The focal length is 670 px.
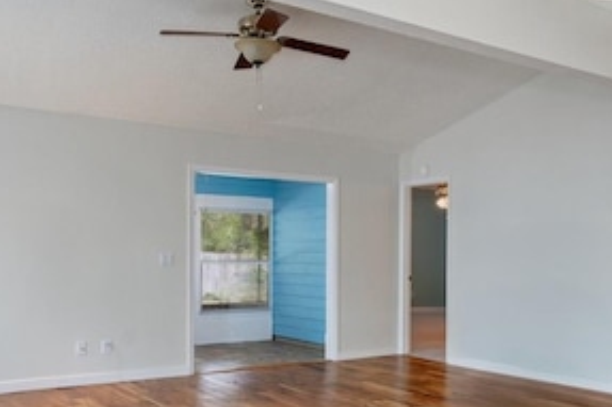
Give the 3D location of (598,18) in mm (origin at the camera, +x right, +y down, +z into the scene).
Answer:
(1540, -965, 3559)

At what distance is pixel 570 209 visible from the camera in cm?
627

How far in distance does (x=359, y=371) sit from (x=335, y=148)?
2.59 m

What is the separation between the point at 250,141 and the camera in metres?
7.40

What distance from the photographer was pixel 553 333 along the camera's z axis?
6277 mm

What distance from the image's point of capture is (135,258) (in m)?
6.73

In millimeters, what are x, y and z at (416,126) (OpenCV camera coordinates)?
(1263, -838, 7666)

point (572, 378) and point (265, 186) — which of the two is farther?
point (265, 186)

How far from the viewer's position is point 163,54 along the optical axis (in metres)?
5.63

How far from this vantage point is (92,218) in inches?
258

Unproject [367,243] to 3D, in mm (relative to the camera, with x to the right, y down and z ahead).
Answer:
(756, 499, 8066)

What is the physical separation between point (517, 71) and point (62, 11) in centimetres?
393

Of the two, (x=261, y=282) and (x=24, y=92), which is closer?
(x=24, y=92)

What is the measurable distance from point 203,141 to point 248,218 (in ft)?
10.1

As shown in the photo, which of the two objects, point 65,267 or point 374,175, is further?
point 374,175

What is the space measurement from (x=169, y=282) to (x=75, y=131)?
1.62m

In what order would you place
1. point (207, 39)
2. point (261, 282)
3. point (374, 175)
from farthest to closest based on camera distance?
point (261, 282) → point (374, 175) → point (207, 39)

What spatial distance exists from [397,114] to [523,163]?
1.42 m

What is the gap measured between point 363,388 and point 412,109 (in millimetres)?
2962

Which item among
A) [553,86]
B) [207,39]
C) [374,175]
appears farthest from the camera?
[374,175]

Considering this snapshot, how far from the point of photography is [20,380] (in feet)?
20.0

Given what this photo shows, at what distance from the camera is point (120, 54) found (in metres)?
5.58

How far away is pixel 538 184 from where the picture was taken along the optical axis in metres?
6.61
